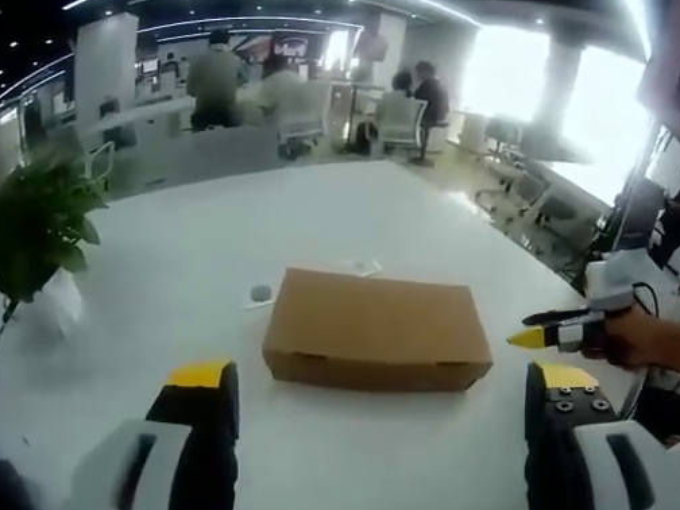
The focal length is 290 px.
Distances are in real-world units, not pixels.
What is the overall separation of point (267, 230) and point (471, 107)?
4.96m

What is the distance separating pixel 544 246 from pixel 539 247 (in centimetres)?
8.3

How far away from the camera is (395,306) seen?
1.305 ft

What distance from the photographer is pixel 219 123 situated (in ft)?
7.36

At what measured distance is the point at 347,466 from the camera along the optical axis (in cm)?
28.9

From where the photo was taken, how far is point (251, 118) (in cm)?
235.4

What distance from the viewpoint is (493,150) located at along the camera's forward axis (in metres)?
3.92

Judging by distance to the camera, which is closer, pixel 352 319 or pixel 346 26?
pixel 352 319

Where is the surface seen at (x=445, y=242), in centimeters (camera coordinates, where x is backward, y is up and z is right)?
(-69.9, 3.2, 27.2)

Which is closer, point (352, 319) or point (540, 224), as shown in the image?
point (352, 319)

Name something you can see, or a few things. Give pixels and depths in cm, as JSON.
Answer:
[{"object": "shoe box", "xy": [378, 328], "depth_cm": 36.6}, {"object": "white table", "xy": [201, 254], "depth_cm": 59.2}]

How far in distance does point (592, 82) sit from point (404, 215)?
169.62 inches

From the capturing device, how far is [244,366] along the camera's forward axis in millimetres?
395

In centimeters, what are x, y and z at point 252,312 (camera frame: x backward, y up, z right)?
(-47.9, -10.0, -15.4)

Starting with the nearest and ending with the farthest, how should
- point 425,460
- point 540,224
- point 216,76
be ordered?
point 425,460, point 216,76, point 540,224

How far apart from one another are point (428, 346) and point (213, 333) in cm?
33.8

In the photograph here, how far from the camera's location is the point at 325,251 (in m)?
0.63

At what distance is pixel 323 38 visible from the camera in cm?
267.3
